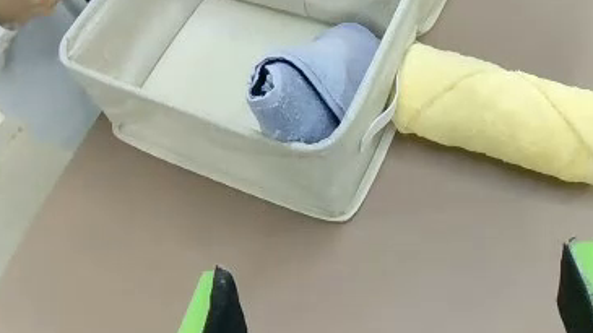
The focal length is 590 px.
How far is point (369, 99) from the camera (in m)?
0.45
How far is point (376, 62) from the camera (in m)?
0.45
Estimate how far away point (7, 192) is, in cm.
153.5
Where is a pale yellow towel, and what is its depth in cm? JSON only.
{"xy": [567, 134], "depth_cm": 47.9}
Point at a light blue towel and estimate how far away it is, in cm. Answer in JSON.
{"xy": [304, 86], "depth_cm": 41.5}
